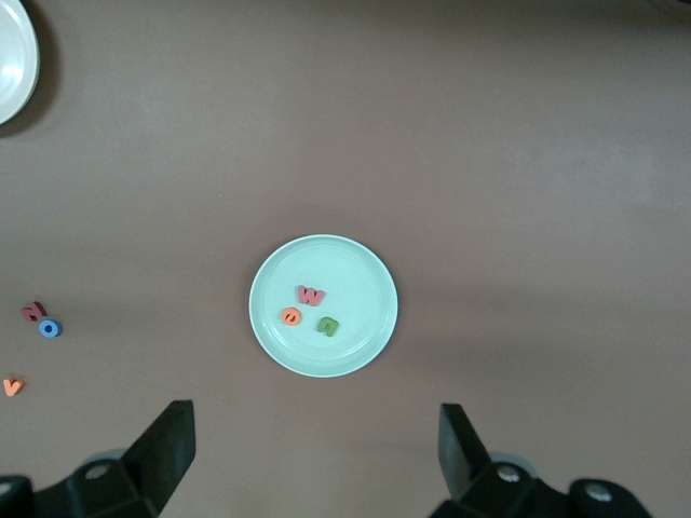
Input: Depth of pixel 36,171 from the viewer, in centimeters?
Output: 54.7 centimeters
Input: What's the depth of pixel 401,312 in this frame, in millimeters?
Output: 589 millimeters
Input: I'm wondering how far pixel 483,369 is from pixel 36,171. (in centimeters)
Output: 67.1 centimeters
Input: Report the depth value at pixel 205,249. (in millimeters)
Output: 569 millimeters
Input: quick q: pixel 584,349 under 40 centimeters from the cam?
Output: No
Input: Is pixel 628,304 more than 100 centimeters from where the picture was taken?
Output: No
